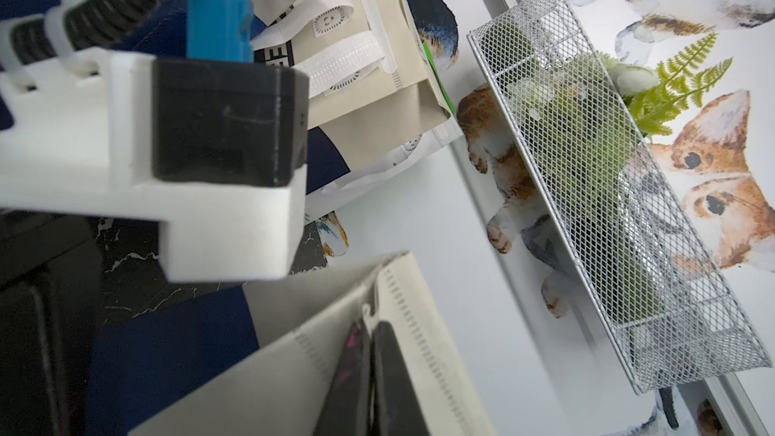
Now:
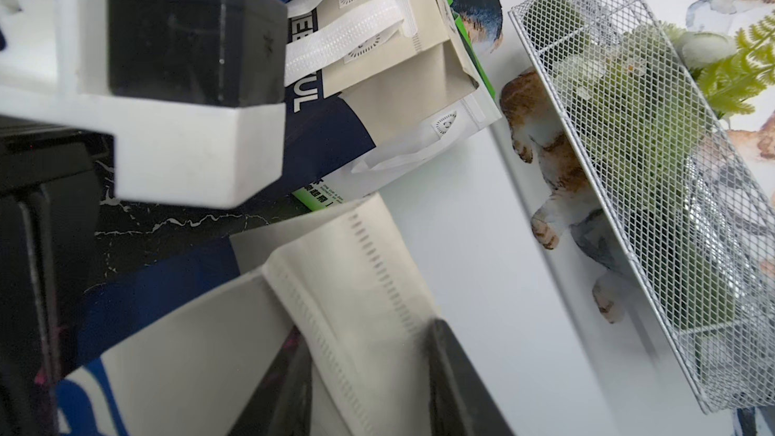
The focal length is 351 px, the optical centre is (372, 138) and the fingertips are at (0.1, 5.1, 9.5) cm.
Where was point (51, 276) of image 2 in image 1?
[60, 358]
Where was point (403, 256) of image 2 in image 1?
[429, 305]
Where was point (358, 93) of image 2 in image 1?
[334, 122]
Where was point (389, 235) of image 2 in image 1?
[418, 287]
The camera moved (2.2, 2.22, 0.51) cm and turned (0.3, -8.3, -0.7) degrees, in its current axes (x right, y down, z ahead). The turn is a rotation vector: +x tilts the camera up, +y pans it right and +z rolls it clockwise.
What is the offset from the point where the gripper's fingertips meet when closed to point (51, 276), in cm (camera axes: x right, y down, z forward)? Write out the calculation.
In image 1: (60, 358)
Lens distortion: small
Corrected for the turn = (60, 358) rotated by (-0.3, 8.3, 0.7) degrees = (138, 334)
Parallax in x = 138 − 51 = 87 px
Pixels from centre = 138 − 372 = -234 px
Depth = (focal length × move right − pixels from centre × move ahead) ÷ parallax = (351 × 2.2 − (-234) × 0.51) ÷ 87 = (772.2 − (-119.34)) ÷ 87 = 891.54 ÷ 87 = 10.2 cm
Right of the camera ≈ -9.4 cm
Down from the camera ≈ 3.7 cm
From the fingertips = (right, down, depth) − fingertips = (-9.4, 3.7, 10.2) − (0.1, 5.1, 9.5) = (-9.5, -1.4, 0.7) cm
Is that point where the fingertips would close? no
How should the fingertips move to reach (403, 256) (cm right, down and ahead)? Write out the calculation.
In image 1: (429, 305)
Lens distortion: small
Corrected for the turn = (429, 305) rotated by (-0.3, 8.3, 0.7) degrees = (481, 314)
Parallax in x = 481 − 403 = 78 px
Pixels from centre = 481 − 372 = 109 px
Depth = (focal length × move right − pixels from centre × move ahead) ÷ parallax = (351 × 2.2 − 109 × 0.51) ÷ 78 = (772.2 − 55.59) ÷ 78 = 716.61 ÷ 78 = 9.2 cm
Right of the camera ≈ 0.8 cm
Down from the camera ≈ 2.9 cm
From the fingertips = (right, down, depth) − fingertips = (0.8, 2.9, 9.2) − (0.1, 5.1, 9.5) = (0.7, -2.2, -0.3) cm
Is that point where the fingertips would close? no
